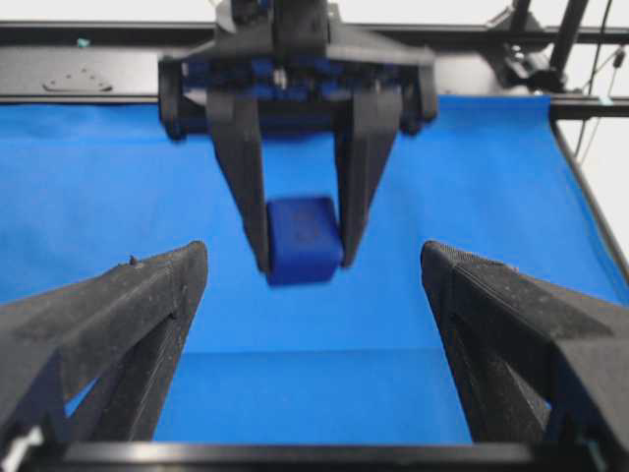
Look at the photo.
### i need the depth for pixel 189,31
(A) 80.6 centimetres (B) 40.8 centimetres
(A) 80.6 centimetres

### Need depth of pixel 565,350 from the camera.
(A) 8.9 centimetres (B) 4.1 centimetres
(A) 8.9 centimetres

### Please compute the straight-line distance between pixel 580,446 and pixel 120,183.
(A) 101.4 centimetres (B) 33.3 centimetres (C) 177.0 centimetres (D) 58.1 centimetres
(D) 58.1 centimetres

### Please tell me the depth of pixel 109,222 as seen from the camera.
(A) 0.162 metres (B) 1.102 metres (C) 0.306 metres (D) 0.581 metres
(D) 0.581 metres

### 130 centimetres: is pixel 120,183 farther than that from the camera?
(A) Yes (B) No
(B) No

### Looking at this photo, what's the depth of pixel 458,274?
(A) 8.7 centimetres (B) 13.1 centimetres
(B) 13.1 centimetres

